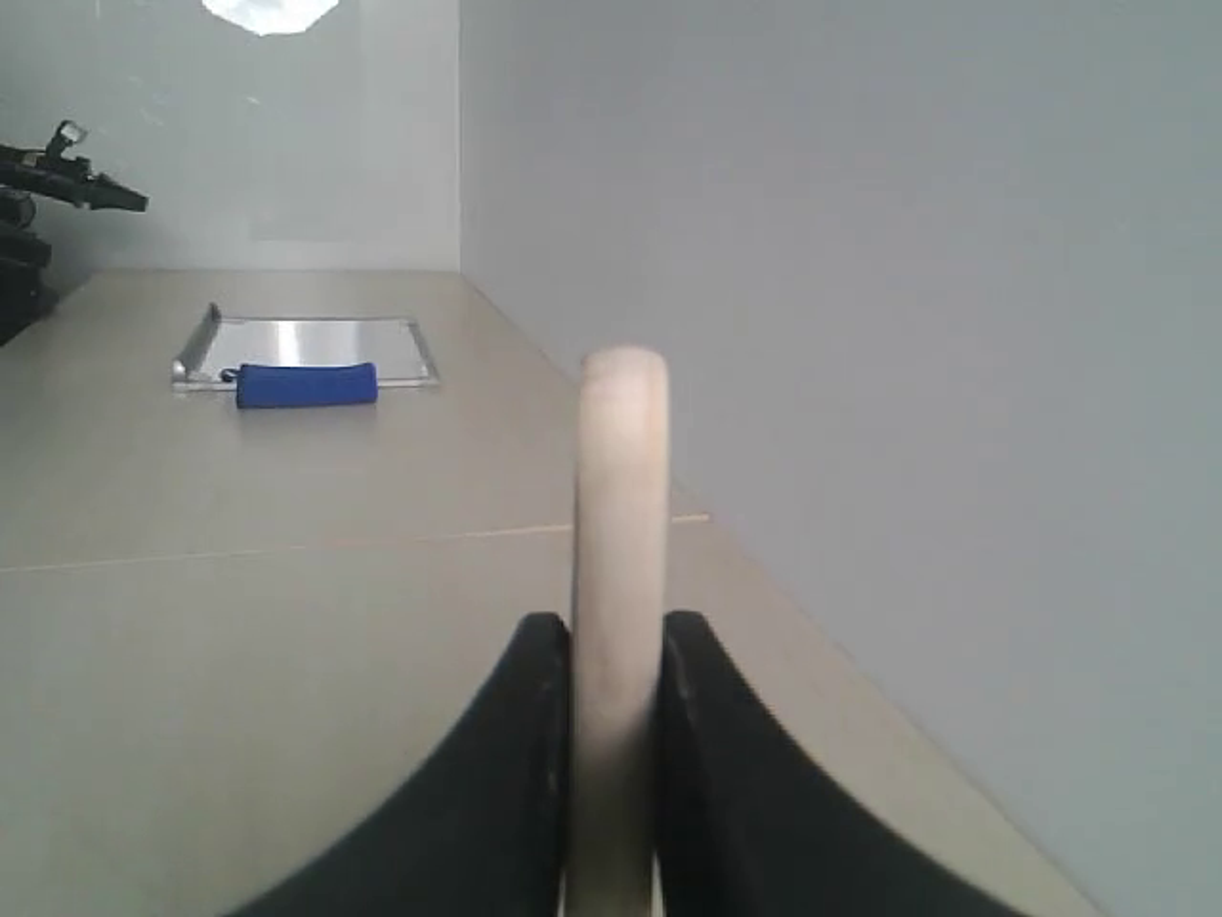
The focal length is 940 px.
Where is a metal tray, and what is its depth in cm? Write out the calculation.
Location: (226, 342)
Edges: (183, 347), (424, 344)
Size in the image = √((424 − 183)² + (347 − 344)²) = 241 px
Physical size ≈ 31.9 cm
Depth = focal length × physical size / size in the image = 940 × 31.9 / 241 = 124.4 cm
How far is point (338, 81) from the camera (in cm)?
187.6
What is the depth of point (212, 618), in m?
0.607
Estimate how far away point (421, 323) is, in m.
1.513
